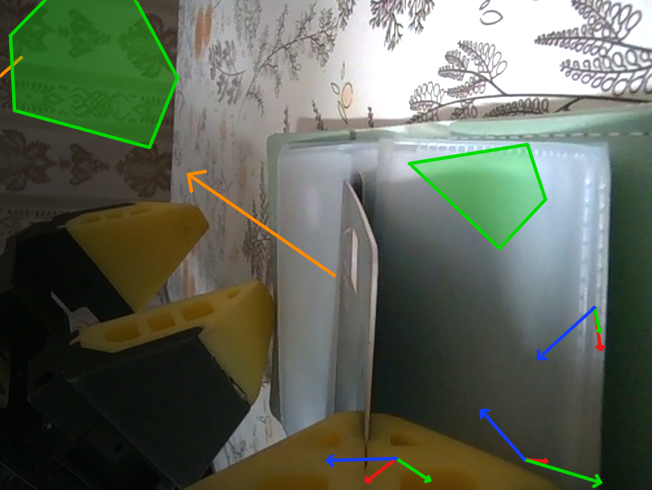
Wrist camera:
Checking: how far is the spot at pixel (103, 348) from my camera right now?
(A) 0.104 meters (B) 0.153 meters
B
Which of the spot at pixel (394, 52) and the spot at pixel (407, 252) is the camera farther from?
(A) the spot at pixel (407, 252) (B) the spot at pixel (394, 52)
B
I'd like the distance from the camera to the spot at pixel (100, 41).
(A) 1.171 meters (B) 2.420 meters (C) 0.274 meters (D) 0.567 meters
D
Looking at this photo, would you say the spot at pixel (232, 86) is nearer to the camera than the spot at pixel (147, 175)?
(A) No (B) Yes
B
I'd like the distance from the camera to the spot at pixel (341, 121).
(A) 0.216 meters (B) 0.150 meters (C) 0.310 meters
B
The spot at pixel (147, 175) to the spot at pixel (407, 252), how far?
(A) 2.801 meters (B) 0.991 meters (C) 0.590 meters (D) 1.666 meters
C
